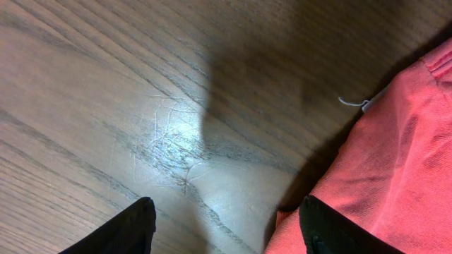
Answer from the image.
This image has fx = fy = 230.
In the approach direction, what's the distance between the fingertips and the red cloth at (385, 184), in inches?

1.4

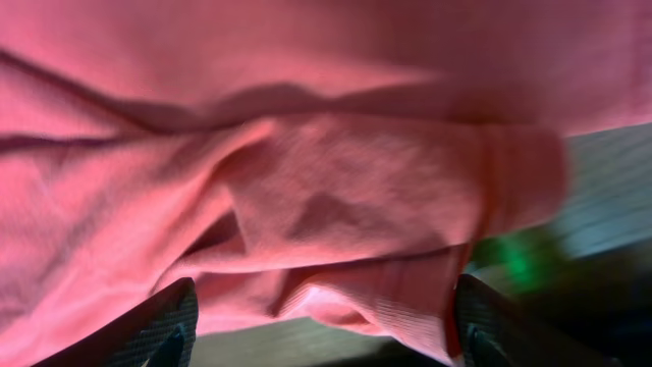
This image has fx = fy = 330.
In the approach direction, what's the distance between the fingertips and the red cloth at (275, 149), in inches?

1.7

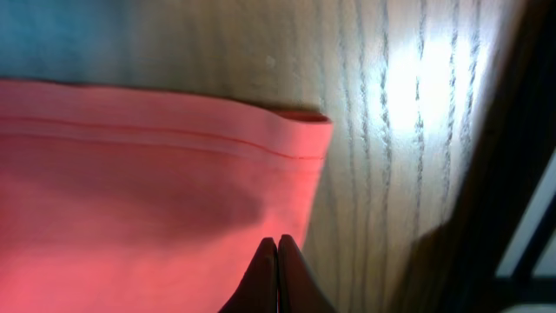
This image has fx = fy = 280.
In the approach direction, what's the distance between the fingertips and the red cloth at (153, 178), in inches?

0.7

